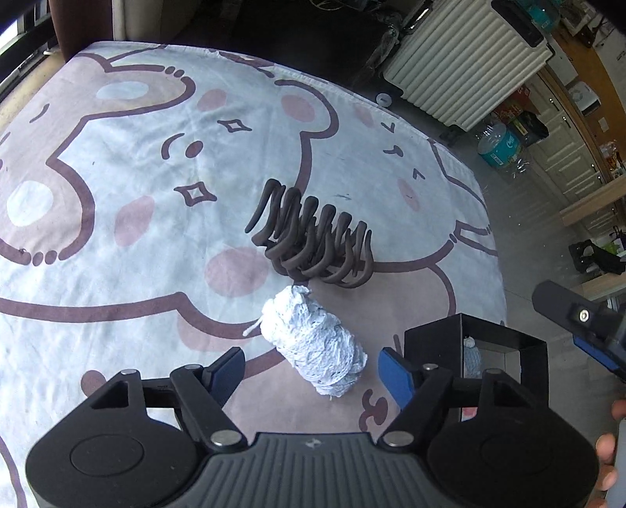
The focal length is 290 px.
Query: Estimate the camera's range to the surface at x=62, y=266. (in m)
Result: ~0.161 metres
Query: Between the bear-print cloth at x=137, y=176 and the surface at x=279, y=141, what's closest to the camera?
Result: the bear-print cloth at x=137, y=176
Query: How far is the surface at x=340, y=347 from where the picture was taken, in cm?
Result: ~18.9 centimetres
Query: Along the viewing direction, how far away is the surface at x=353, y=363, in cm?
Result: ~19.2 centimetres
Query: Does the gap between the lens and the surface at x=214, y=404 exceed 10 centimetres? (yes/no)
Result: no
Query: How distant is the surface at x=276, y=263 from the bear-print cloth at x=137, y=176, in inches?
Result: ~5.8 inches
